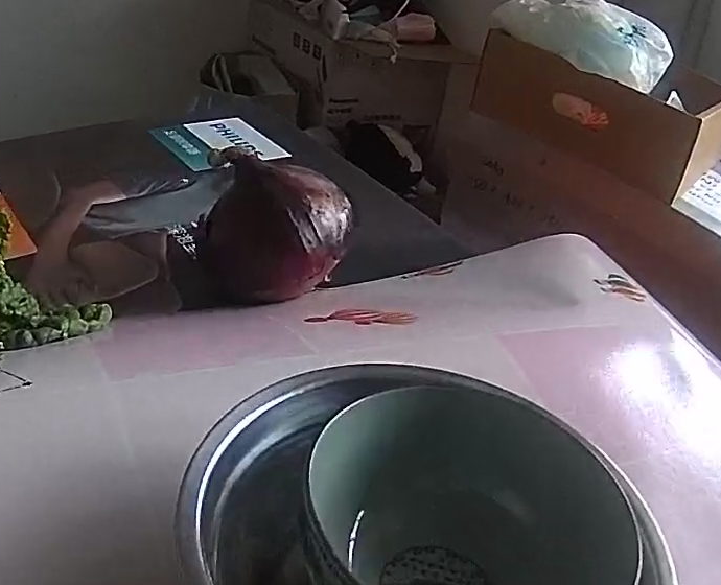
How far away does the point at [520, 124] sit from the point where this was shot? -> around 1.007 metres
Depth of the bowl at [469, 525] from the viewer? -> around 0.270 metres
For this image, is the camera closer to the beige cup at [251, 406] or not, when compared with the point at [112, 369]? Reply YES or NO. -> not in view
